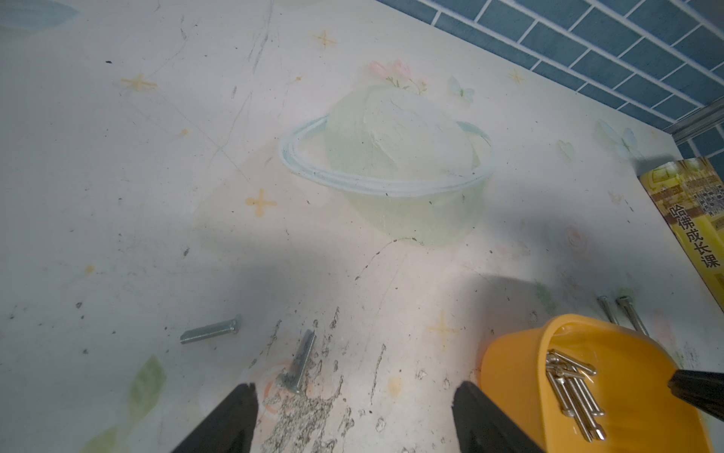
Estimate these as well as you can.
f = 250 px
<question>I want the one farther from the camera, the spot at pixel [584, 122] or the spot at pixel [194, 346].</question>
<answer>the spot at pixel [584, 122]</answer>
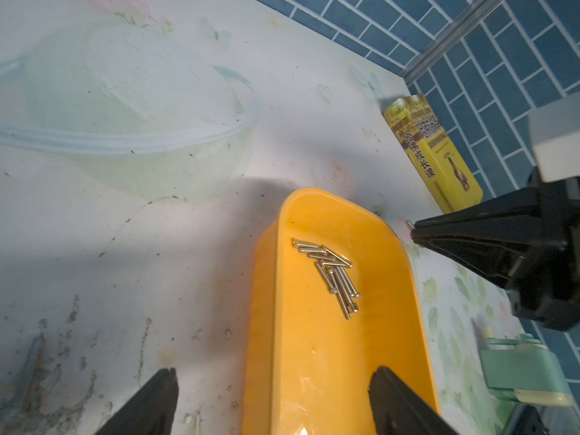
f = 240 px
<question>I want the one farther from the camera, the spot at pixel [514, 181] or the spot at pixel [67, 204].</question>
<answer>the spot at pixel [514, 181]</answer>
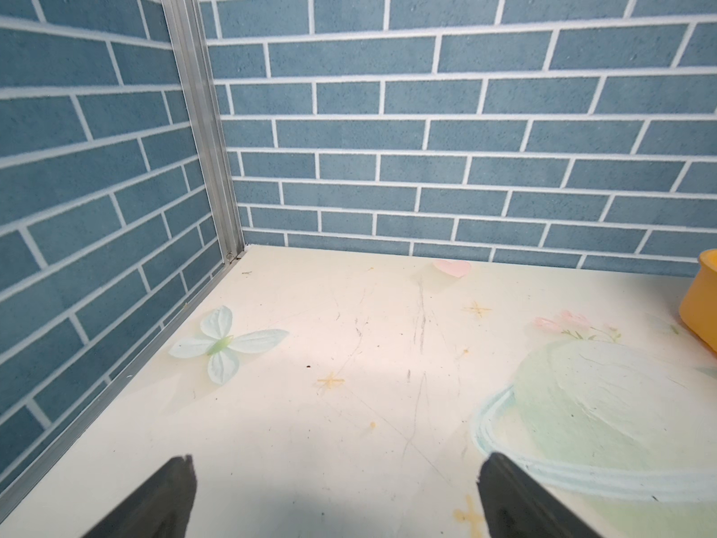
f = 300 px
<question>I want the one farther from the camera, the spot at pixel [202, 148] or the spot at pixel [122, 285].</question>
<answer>the spot at pixel [202, 148]</answer>
